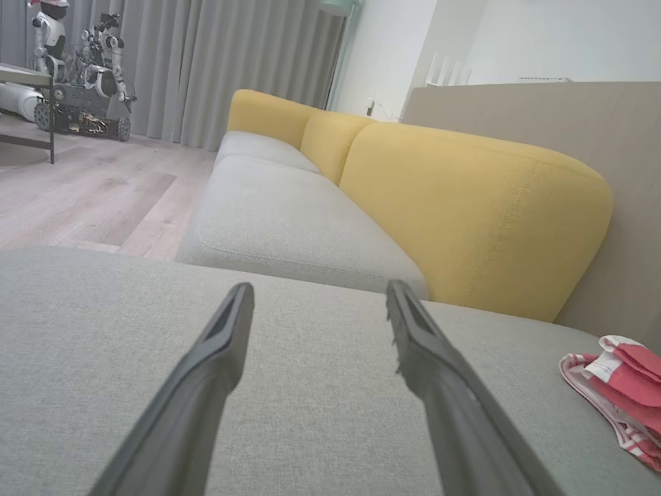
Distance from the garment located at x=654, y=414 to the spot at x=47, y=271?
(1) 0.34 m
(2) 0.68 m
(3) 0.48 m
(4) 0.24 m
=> 2
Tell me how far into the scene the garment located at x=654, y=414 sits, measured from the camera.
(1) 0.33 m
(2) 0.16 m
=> 1
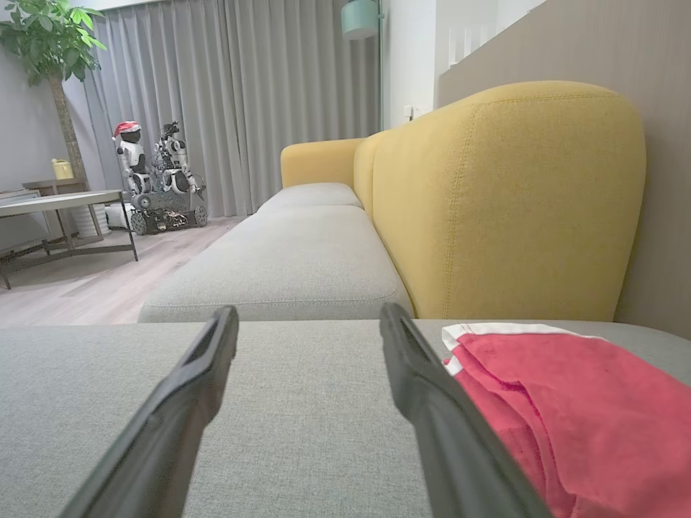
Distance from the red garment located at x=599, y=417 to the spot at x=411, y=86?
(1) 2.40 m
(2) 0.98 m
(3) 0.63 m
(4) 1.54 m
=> 1
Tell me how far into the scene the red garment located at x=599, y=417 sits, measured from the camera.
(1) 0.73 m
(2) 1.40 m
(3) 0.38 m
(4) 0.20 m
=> 4
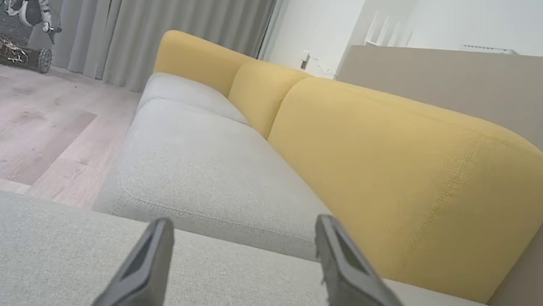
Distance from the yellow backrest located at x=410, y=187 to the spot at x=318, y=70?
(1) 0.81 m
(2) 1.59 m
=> 2
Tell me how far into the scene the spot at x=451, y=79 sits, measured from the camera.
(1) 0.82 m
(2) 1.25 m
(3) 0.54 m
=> 2
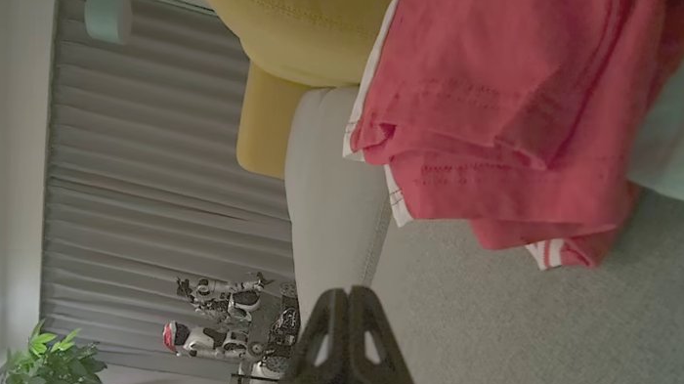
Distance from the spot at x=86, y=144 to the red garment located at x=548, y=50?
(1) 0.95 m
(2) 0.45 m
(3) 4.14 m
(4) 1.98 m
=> 3
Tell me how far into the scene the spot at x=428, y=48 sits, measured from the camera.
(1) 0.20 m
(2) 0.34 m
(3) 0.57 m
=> 1
